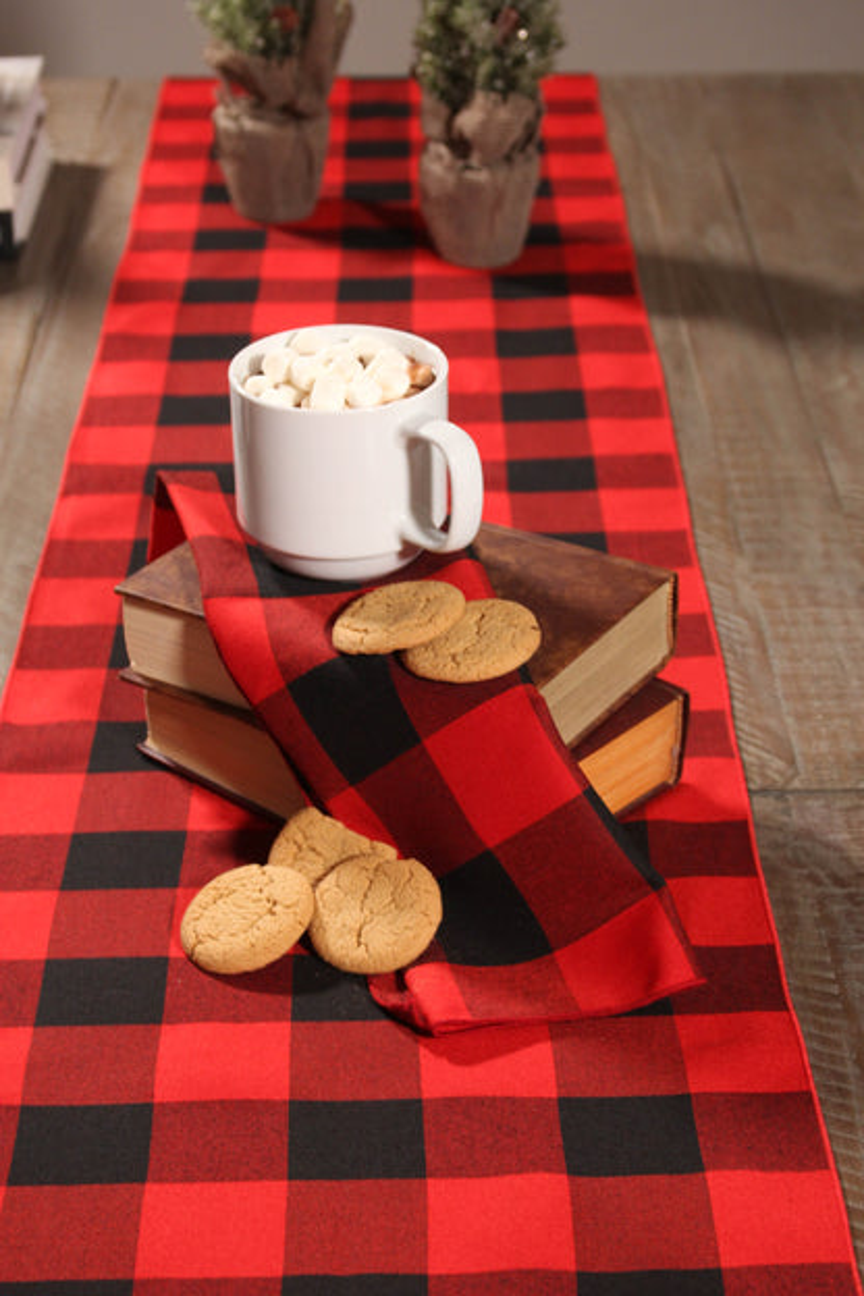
With the hardcover book near (518,565) as zero, what's the depth of the surface at (94,497)? -> Measured from the camera, the surface at (94,497) sits behind the hardcover book near (518,565) by 25.8cm.
Is the separation between the white ceramic mug near (354,472) and the camera under 40cm? Reply YES or NO. -> NO
Please report the distance between the lens and the surface at (447,622). -> From the viewpoint of this photo, the surface at (447,622) is 85.5cm away.
So how far is the hardcover book near (518,565) from the white ceramic mug near (354,472)? -> Going straight from the hardcover book near (518,565) to the white ceramic mug near (354,472) covers 10.1cm.
